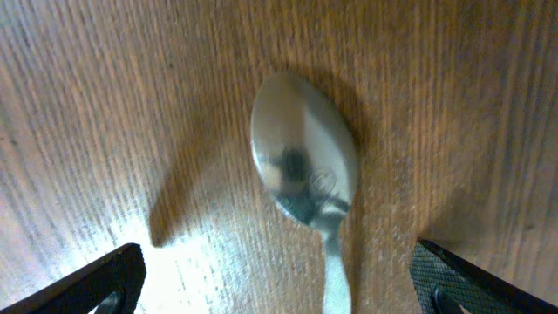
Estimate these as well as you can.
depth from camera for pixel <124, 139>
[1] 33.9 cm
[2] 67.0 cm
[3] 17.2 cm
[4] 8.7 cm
4
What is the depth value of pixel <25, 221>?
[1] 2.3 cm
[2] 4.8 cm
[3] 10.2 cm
3
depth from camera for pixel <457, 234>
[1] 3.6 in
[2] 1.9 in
1
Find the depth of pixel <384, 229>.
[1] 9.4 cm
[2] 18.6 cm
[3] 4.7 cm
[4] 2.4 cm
1
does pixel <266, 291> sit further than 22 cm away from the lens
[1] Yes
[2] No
2
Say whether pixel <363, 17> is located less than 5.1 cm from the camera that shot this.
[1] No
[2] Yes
1
